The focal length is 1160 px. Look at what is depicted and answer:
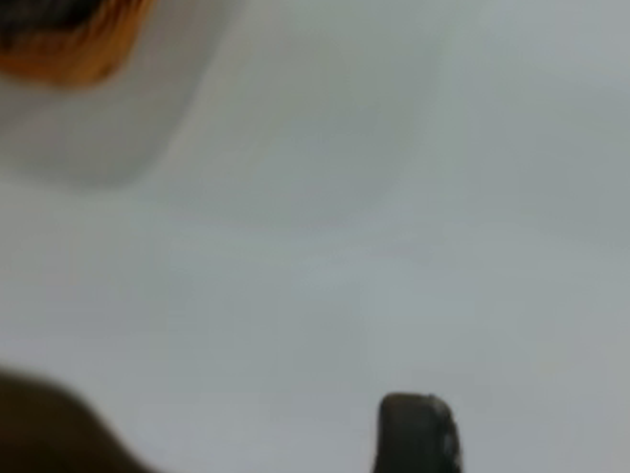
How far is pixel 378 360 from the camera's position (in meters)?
0.455

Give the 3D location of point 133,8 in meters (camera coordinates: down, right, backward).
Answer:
(-0.085, -0.068, -0.430)

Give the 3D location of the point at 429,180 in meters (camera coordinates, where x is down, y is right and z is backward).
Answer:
(-0.023, 0.047, -0.474)

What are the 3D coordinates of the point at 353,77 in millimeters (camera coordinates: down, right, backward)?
(-67, 16, -485)

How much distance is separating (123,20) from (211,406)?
0.151 meters

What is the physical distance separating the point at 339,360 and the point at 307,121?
0.327 ft

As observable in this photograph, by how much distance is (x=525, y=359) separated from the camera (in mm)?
456

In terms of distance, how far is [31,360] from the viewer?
0.456m

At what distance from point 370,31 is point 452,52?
0.036 meters

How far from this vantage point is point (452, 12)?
49.2 cm

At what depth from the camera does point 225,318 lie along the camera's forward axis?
46.0 centimetres

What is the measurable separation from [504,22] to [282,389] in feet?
0.592

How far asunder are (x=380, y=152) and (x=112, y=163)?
110 millimetres

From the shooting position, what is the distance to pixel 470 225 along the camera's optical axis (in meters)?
0.469

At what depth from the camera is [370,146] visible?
1.566 ft

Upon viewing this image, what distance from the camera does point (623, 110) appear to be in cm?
48.1

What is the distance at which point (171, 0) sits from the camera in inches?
19.45

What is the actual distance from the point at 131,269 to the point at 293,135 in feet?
0.282
